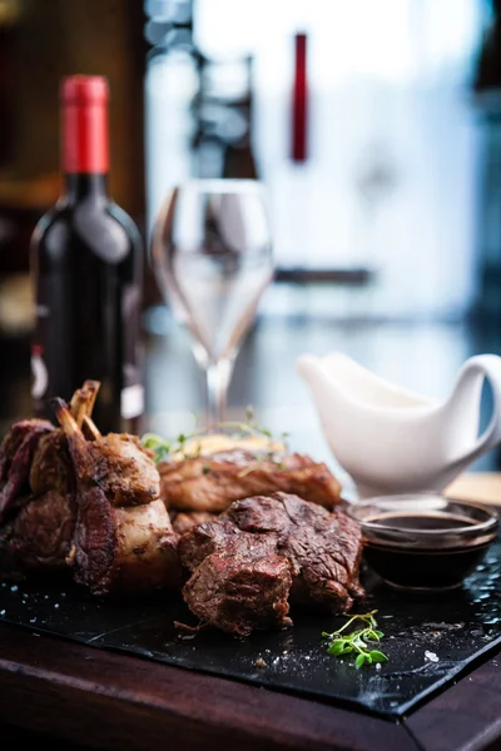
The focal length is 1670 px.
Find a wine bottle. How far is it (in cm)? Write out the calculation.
Location: (88, 273)
Edges: (80, 75), (103, 431)
Apparent size = sqrt((103 - 80)^2 + (431 - 75)^2) = 357 px
True size ≈ 25.0 cm
Depth = focal length * true size / apparent size = 1670 * 25.0 / 357 = 116.9 cm
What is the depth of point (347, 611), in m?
0.842
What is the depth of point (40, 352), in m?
1.177
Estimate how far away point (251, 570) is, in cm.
80.2
